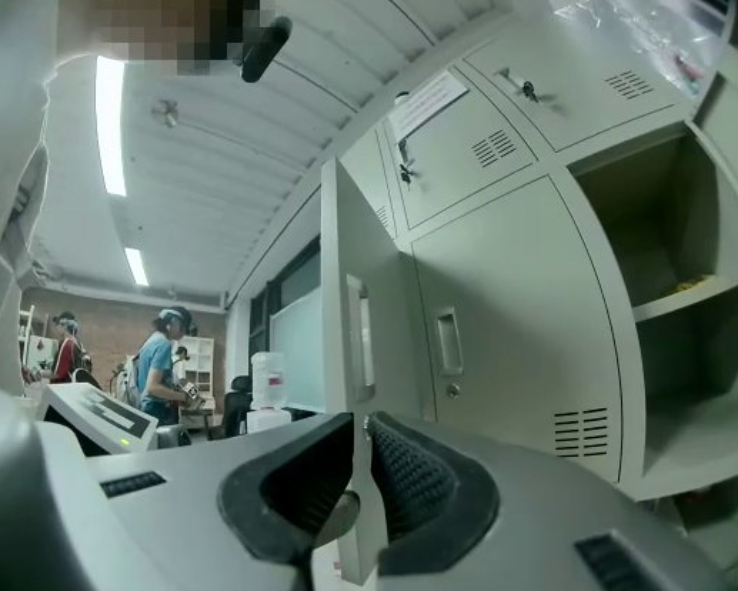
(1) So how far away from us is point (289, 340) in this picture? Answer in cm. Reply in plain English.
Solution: It's 250 centimeters away.
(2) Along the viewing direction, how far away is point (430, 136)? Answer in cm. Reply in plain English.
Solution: Its depth is about 42 centimeters.
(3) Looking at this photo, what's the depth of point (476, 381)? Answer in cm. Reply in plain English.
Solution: Approximately 28 centimeters.
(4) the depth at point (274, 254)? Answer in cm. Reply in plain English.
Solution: Point (274, 254) sits about 258 centimeters away.
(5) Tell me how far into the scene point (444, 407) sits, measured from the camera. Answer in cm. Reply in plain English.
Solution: Depth: 31 centimeters.
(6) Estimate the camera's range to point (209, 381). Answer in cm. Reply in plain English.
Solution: Maybe 337 centimeters.
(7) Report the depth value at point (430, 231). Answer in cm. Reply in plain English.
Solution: I'd estimate 39 centimeters.
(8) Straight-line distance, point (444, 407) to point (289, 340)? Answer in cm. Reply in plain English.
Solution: Approximately 248 centimeters.
